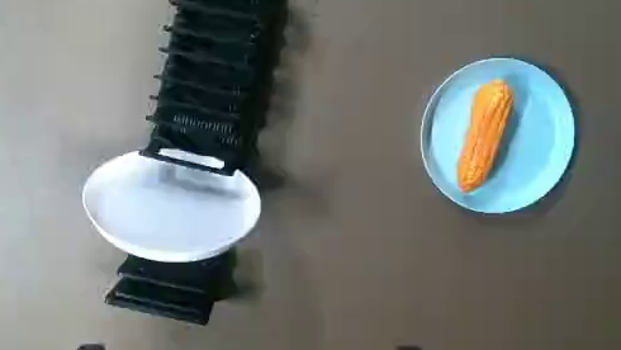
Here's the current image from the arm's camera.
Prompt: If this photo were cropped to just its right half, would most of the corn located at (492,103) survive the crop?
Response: Yes

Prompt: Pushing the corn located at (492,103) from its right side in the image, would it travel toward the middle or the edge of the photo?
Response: The middle

